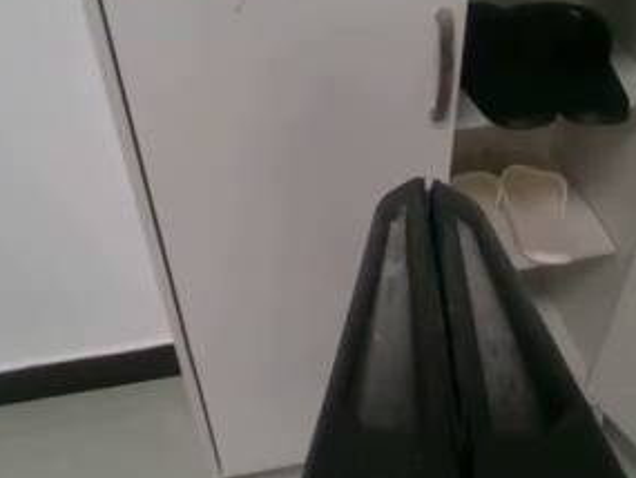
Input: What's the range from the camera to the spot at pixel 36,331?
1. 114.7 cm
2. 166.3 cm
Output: 1.
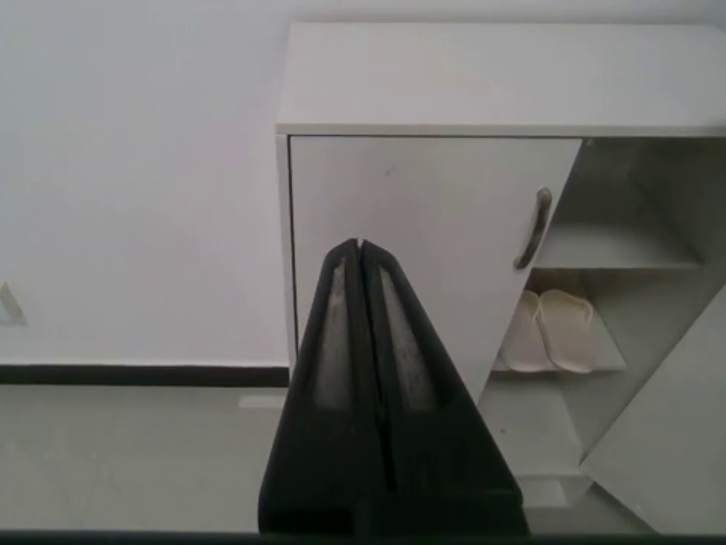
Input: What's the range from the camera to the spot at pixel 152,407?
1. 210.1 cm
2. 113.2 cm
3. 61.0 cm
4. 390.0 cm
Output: 2.
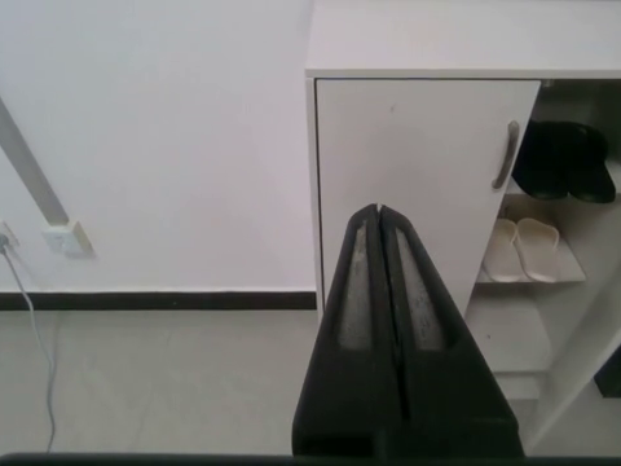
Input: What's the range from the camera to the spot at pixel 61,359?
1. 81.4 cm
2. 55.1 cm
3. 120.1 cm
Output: 3.
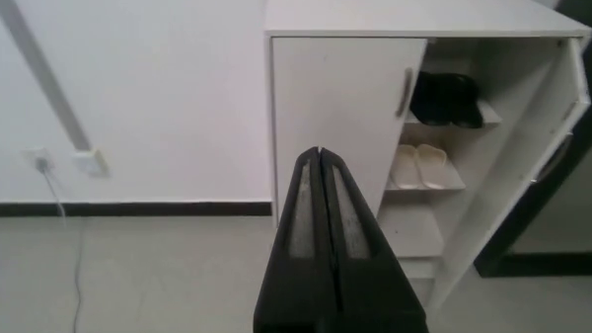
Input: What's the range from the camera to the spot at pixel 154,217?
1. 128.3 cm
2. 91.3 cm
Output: 1.
